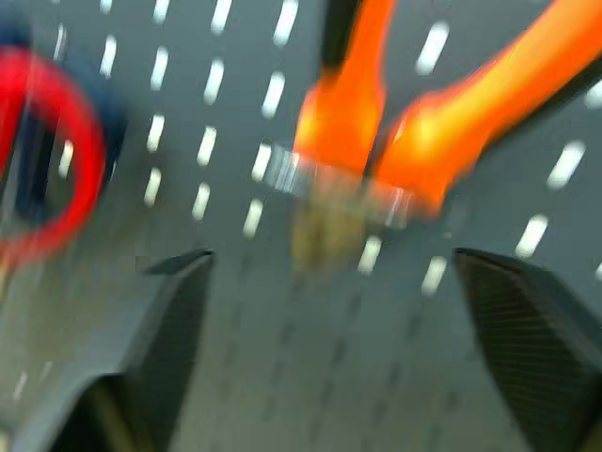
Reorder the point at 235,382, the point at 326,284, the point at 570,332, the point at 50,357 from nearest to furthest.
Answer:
the point at 570,332, the point at 326,284, the point at 235,382, the point at 50,357

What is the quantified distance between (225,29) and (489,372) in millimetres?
128

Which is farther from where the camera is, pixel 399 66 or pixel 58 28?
pixel 58 28

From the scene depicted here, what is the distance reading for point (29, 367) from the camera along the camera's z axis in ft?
0.664

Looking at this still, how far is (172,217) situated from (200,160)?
2.7 centimetres

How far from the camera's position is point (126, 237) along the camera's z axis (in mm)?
155

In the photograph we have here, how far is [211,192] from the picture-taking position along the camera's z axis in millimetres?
140

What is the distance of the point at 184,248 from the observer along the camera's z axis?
150mm

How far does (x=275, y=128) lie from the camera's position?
0.128m

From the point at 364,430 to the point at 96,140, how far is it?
0.500ft

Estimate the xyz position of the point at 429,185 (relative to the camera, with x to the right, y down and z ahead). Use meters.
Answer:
(0.035, -0.010, 0.096)

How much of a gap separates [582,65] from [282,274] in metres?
0.106

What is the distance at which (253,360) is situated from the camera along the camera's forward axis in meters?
0.160

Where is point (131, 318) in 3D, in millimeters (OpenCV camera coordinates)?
(-29, 16, 64)

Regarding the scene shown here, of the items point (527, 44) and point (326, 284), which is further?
point (326, 284)

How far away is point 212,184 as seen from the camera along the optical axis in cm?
13.9

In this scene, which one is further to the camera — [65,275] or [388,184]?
[65,275]

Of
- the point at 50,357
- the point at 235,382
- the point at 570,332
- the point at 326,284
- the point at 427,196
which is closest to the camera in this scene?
the point at 570,332

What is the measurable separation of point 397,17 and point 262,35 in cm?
4.3

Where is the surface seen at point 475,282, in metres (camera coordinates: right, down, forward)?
(0.045, 0.014, 0.091)

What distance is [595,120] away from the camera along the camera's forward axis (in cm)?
10.4

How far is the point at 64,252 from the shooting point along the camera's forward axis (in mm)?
166

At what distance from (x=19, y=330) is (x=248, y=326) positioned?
0.433 ft
